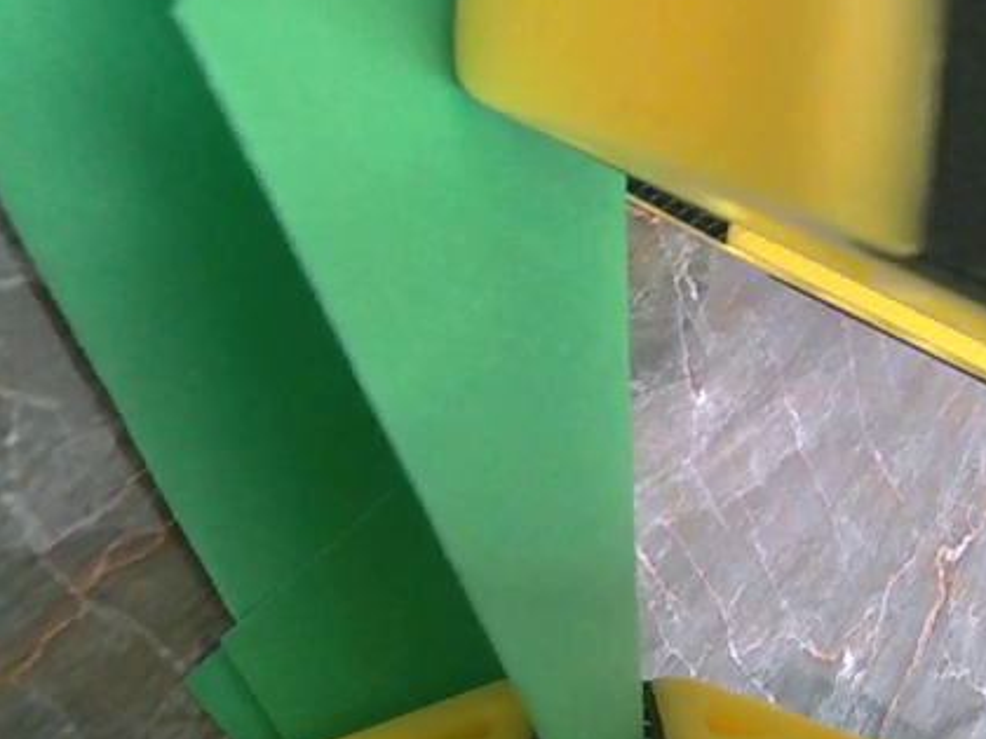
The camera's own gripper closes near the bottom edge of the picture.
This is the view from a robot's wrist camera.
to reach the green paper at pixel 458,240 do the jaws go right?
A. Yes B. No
B.
